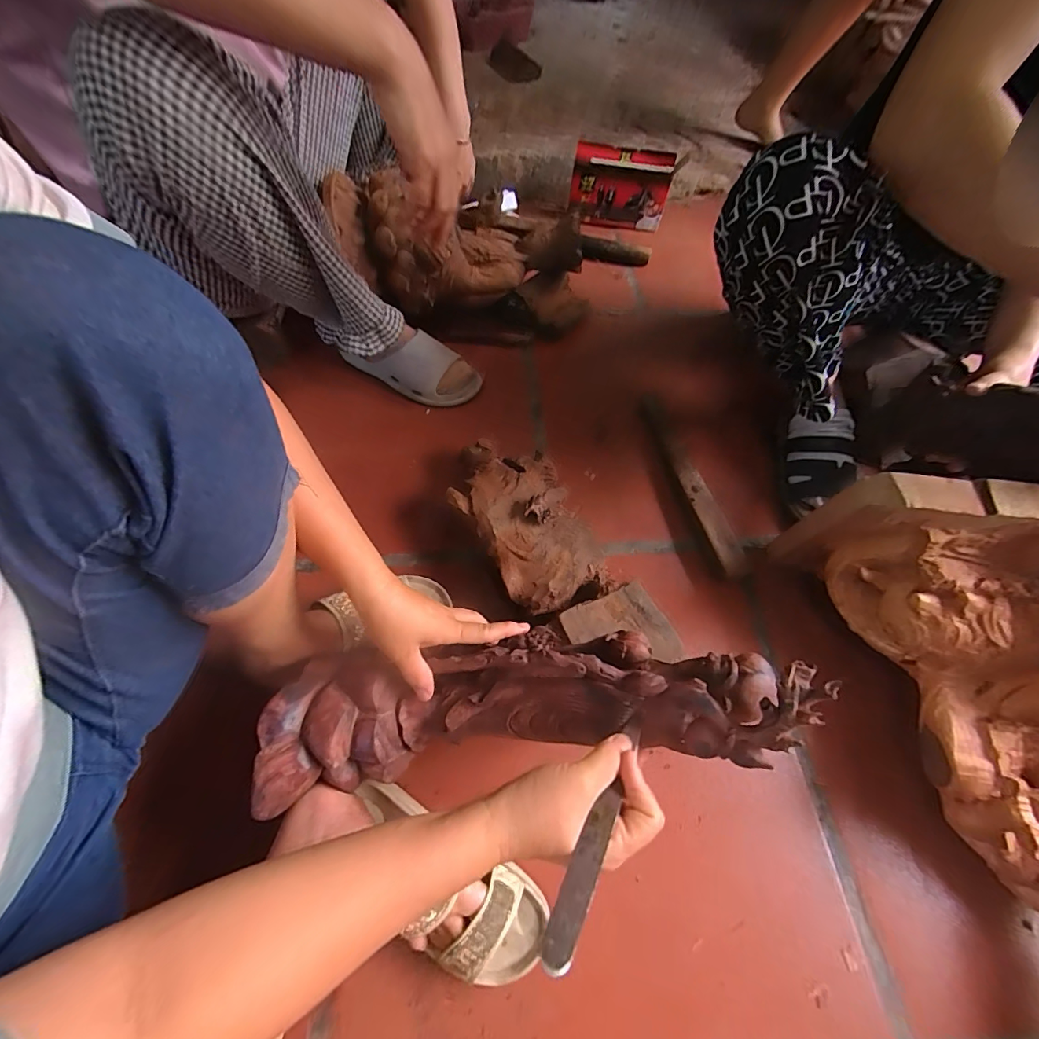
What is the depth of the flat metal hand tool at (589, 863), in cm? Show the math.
Edge pixels: (631, 719), (549, 975)
Physical span parallel to the image plane ~ 18.0 cm
Span in the image = sqrt((631 - 549)**2 + (975 - 719)**2) = 269 px
Focal length ~ 450 px
Depth = focal length * physical span / span in the image = 450 * 18.0 / 269 = 30.1 cm
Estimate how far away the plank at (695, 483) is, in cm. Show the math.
Edge pixels: (643, 398), (742, 576)
Physical span parallel to the image plane ~ 31.1 cm
Span in the image = sqrt((742 - 643)**2 + (576 - 398)**2) = 204 px
Depth = focal length * physical span / span in the image = 450 * 31.1 / 204 = 68.6 cm
